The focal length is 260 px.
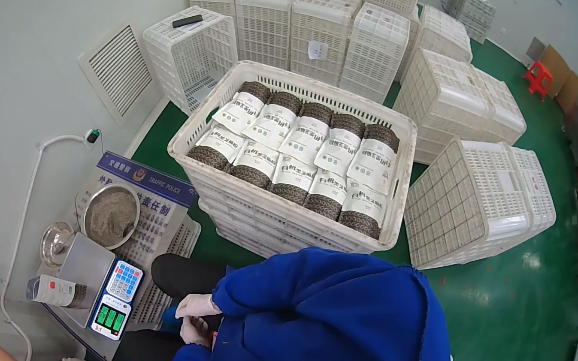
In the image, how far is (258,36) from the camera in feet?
5.27

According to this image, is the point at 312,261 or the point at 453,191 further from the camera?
the point at 453,191

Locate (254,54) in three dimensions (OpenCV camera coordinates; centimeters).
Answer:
(-21.9, -93.6, 177.7)

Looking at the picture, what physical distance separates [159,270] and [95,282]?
0.26 meters

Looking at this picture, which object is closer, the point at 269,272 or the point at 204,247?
the point at 269,272

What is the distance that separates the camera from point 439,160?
103.4 cm

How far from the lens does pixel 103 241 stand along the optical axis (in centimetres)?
76.1

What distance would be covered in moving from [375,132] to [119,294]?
0.99 meters

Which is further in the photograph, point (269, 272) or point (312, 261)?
point (269, 272)

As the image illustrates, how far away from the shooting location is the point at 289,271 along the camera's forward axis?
0.43m

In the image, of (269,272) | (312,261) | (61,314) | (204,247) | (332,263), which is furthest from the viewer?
(204,247)

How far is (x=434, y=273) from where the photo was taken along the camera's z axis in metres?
1.18

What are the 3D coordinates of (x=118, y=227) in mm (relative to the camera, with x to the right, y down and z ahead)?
(-625, 174, 813)

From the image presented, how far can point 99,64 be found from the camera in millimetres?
980

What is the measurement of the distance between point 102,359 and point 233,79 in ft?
3.61

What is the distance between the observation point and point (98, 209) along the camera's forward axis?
0.81 metres

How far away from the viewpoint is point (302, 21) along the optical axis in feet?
4.69

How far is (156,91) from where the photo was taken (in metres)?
1.52

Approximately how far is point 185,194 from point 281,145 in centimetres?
43.4

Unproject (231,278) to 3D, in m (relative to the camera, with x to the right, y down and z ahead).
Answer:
(-0.120, 0.213, 0.534)

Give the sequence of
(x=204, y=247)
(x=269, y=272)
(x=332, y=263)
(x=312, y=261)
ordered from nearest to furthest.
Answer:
(x=332, y=263) < (x=312, y=261) < (x=269, y=272) < (x=204, y=247)

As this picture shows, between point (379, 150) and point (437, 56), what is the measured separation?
93.2 centimetres

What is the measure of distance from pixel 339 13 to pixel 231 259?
149.2cm
